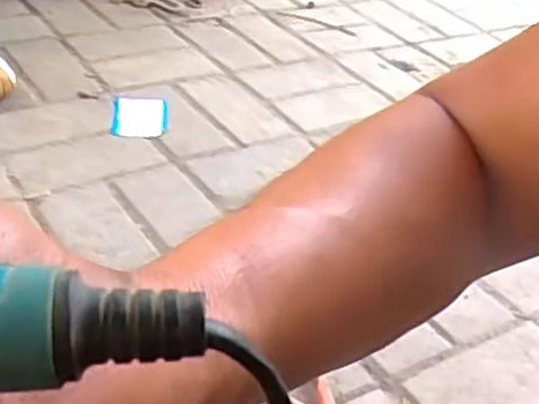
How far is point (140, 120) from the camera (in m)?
0.965
